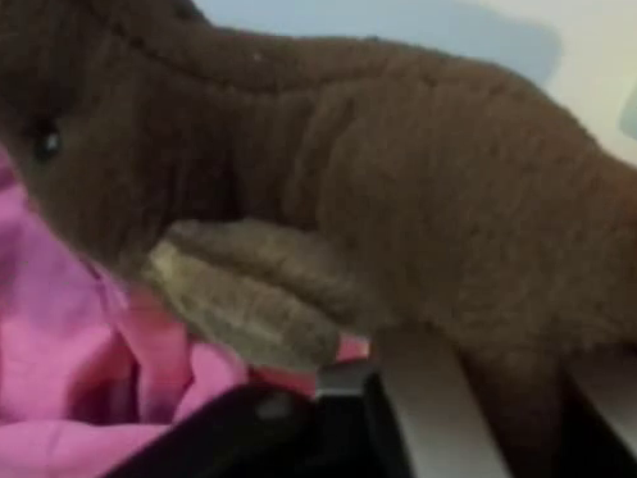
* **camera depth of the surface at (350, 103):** 13 cm.
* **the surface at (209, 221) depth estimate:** 13 cm.
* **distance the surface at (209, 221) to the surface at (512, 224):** 4 cm.
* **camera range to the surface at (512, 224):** 13 cm.
